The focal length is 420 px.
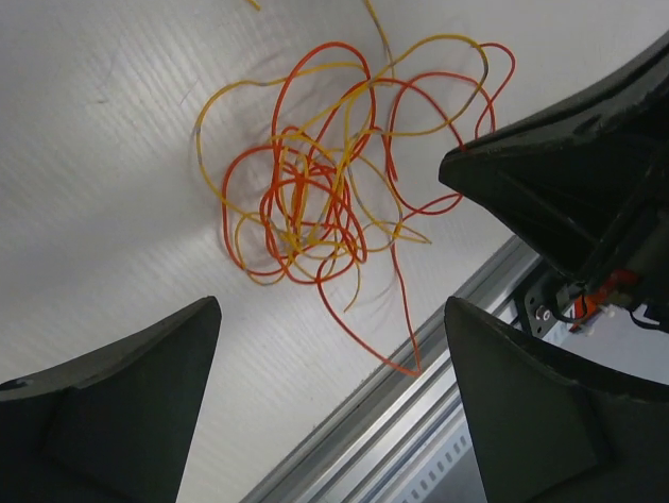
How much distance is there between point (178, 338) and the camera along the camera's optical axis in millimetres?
112

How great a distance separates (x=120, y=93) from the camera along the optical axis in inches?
6.55

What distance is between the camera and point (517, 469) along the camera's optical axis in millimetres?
91

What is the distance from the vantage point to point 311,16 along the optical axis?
0.652 feet

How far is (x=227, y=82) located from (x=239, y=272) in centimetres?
9.1

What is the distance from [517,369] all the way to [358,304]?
0.582ft

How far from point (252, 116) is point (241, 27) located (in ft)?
0.123

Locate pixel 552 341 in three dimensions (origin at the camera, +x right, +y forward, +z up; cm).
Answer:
(22.1, 41.7, -9.1)

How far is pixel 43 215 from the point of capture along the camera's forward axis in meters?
0.164

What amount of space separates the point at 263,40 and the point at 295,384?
0.191 m

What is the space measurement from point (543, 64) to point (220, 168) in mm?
245

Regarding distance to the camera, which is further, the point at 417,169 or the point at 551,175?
the point at 417,169

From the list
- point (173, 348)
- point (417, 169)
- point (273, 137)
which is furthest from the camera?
point (417, 169)

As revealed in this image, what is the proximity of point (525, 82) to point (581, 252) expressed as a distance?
6.80 inches

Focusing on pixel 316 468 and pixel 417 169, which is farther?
pixel 316 468

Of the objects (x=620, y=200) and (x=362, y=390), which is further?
(x=362, y=390)

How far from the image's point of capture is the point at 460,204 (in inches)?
11.47

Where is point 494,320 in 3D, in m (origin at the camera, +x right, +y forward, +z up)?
(0.045, 0.116, -0.019)

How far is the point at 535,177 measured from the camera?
170 millimetres

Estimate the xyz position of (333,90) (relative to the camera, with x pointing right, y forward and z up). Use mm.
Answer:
(0, 216, 83)

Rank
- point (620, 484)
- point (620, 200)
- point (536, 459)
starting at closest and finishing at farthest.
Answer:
point (620, 484) < point (536, 459) < point (620, 200)

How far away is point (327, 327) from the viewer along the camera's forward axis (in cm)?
25.8

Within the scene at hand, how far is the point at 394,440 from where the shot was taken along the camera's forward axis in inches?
12.87
